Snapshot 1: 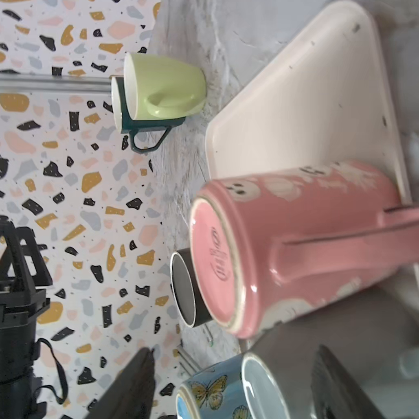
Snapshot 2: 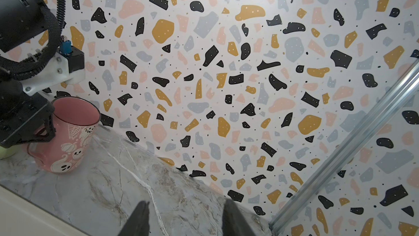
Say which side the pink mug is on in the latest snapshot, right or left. left
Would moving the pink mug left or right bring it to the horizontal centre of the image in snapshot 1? left
